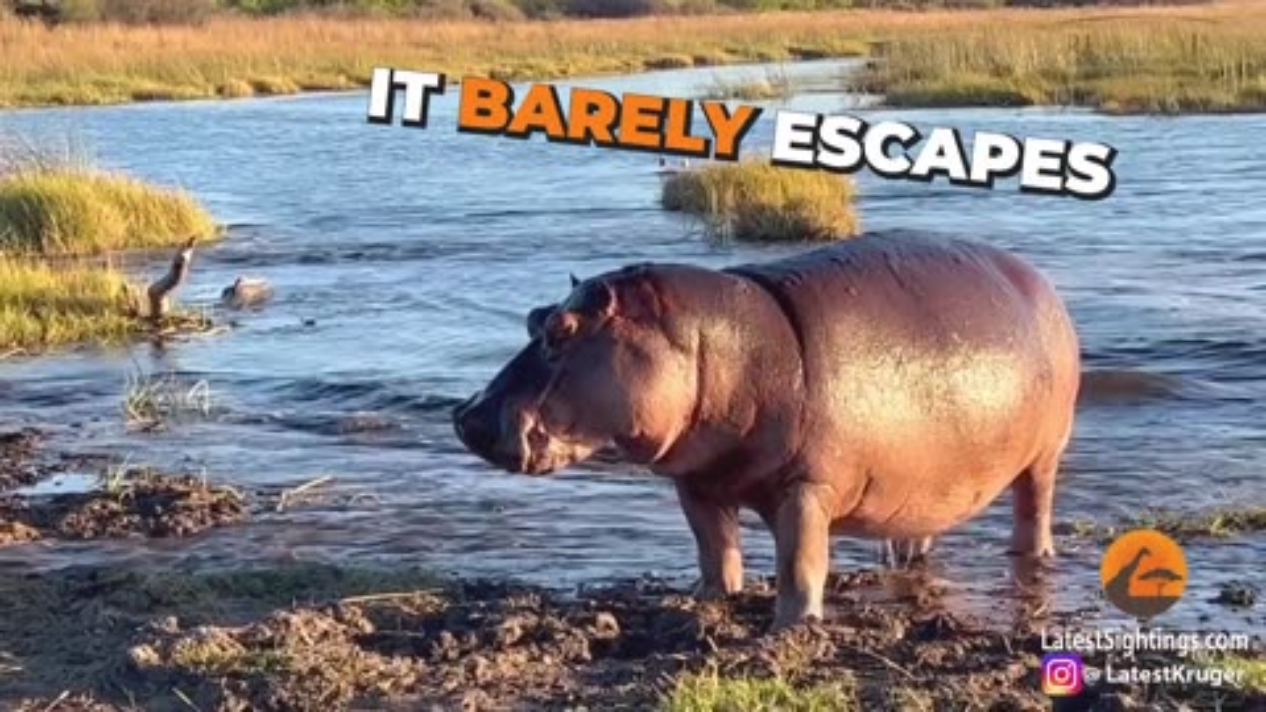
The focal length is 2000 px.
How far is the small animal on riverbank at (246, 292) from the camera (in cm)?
1393.0
